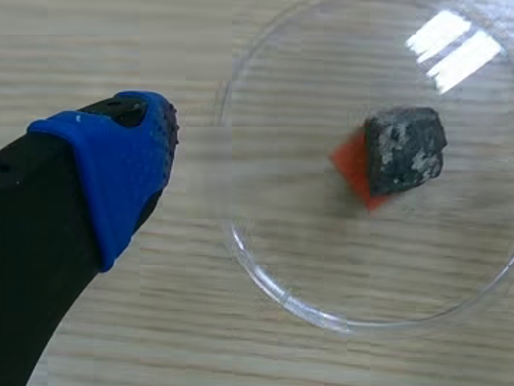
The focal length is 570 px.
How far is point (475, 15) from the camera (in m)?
0.169
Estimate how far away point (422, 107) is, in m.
0.164
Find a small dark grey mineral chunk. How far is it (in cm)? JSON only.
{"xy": [405, 138], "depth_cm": 14.2}
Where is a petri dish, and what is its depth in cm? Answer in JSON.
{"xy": [408, 265], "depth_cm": 15.8}
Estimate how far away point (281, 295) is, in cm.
15.6
